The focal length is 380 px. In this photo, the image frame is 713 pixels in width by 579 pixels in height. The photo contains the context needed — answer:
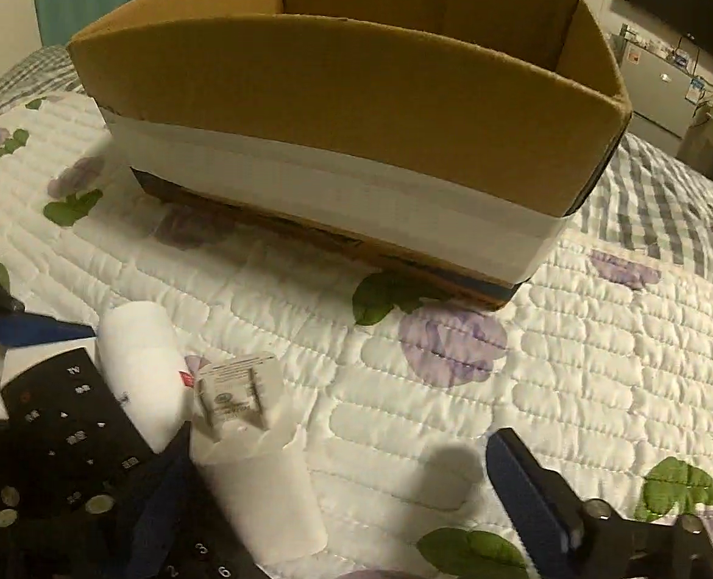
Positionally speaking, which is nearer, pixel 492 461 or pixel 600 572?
pixel 600 572

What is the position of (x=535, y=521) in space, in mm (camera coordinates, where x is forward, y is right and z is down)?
(72, 45, 56)

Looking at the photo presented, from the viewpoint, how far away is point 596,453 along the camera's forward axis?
110mm

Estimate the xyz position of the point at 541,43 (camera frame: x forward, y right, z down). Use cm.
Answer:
(18.6, 12.0, -16.4)

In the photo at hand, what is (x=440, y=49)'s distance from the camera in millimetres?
75

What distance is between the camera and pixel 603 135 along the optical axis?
0.237 ft

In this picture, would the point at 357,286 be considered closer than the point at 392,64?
No

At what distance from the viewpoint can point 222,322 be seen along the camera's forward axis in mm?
151

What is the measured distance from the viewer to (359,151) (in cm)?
10.9

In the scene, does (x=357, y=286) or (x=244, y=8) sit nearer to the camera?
(x=357, y=286)

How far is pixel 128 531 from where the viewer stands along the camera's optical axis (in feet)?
0.182

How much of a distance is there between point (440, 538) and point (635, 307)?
14.6cm

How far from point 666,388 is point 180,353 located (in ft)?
0.697

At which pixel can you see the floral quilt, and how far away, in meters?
(594, 373), 0.133 meters

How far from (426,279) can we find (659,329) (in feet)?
0.412

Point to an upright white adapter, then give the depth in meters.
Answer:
(259, 464), 0.084 meters

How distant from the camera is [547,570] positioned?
0.062 metres

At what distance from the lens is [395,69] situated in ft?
0.273

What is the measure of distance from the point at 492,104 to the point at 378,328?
0.315 feet
